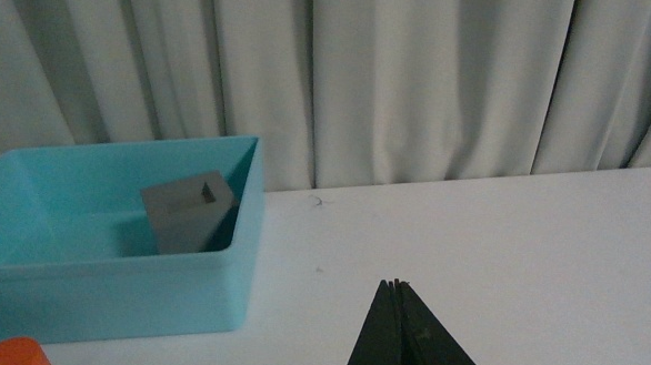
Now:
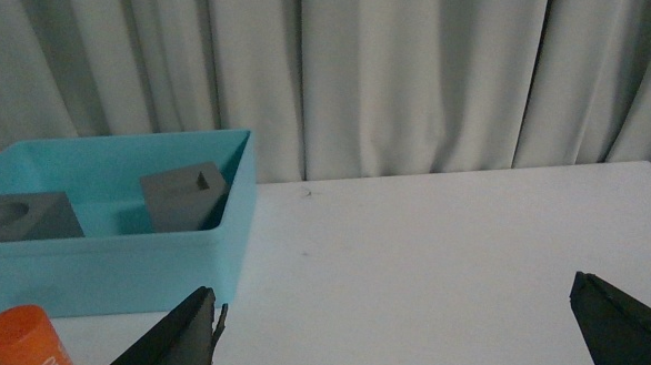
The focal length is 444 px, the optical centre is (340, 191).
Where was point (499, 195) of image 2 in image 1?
[519, 204]
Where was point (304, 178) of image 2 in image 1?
[314, 185]
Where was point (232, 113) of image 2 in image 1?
[239, 119]
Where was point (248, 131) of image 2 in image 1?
[256, 138]
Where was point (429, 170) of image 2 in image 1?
[444, 176]
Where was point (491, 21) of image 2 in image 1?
[514, 21]
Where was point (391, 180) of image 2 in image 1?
[406, 187]
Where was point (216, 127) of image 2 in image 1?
[221, 132]
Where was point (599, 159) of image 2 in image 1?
[621, 164]
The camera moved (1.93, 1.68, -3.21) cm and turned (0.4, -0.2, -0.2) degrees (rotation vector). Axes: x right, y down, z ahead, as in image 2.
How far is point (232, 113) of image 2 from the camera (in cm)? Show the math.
Match in image 1: (239, 119)
Lens distortion: small
Corrected for the turn = (239, 119) rotated by (-0.4, 0.2, 0.2) degrees = (241, 122)
Parallax in x = 241 - 232 = 9 px, too small to triangulate
Estimated depth ≈ 59.8 cm
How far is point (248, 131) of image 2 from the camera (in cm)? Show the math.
Match in image 1: (256, 138)
Lens distortion: small
Corrected for the turn = (256, 138) rotated by (-0.4, 0.2, 0.2) degrees = (258, 141)
Parallax in x = 258 - 248 = 10 px
Pixels from centre = 258 - 340 = -82 px
Depth = (focal length · move right - pixels from centre · move ahead) / parallax = (444 · 1.93 - (-82) · (-3.21)) / 10 = (856.92 - 263.22) / 10 = 593.7 / 10 = 59.4 cm
